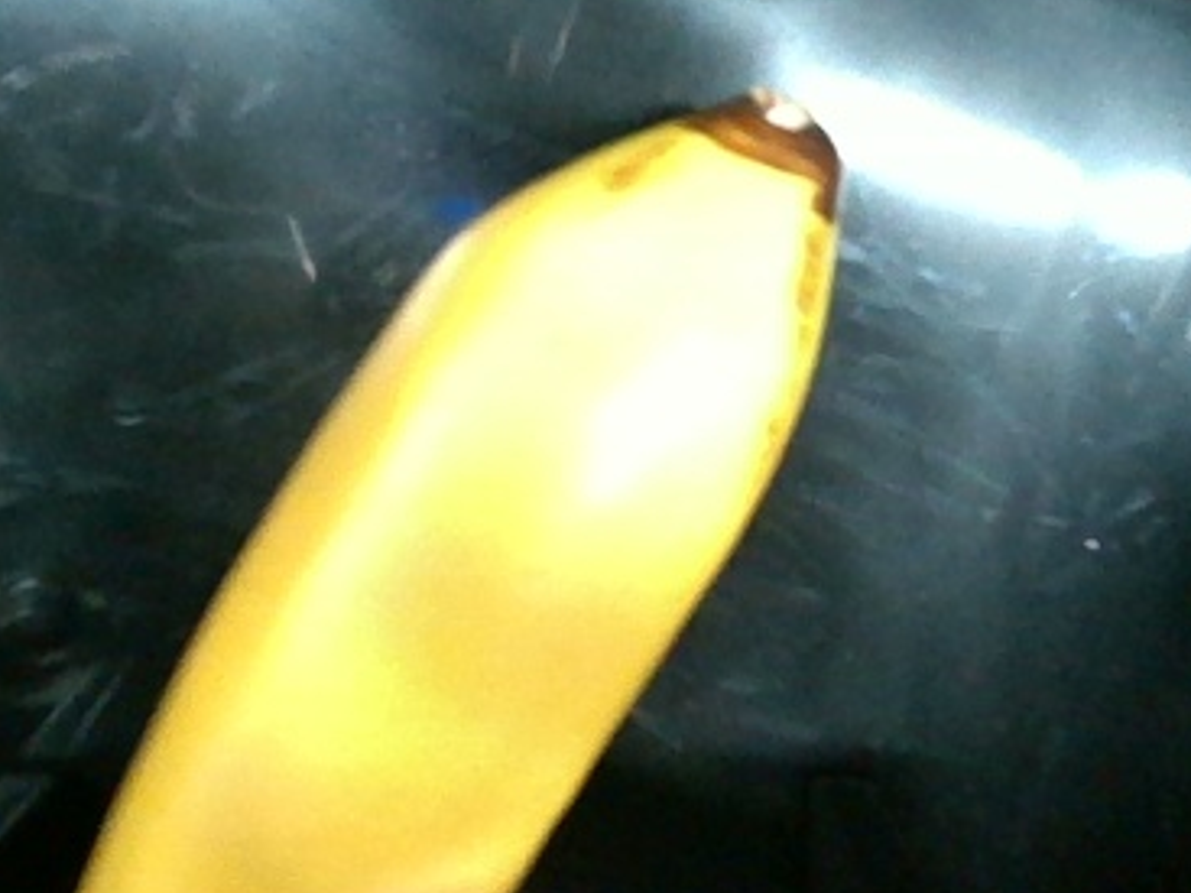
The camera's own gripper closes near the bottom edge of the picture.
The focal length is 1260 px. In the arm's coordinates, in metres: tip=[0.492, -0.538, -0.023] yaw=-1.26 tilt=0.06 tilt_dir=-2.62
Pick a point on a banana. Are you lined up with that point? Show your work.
Banana: at (481, 563)
Going straight down, the gripper lands at: (440, 856)
Offset right in the image ≈ 0.008 m
Offset up in the image ≈ 0.056 m
Image right, in the arm's axes = (cos(yaw), sin(yaw)) = (cos(-1.26), sin(-1.26)) = (0.306, -0.952)
Image up, in the arm's axes = (-sin(yaw), cos(yaw)) = (0.952, 0.306)
Move = offset right × image right + offset up × image up = 0.008 × (0.306, -0.952) + 0.056 × (0.952, 0.306) = (0.056, 0.010) m
Goal = tip + move = (0.492, -0.538) + (0.056, 0.010) = (0.548, -0.528) m
Distance to move = √(0.056² + 0.010²) = 0.057 m
Lined up (within 0.02 m)? 0.057 ≥ 0.02, so no
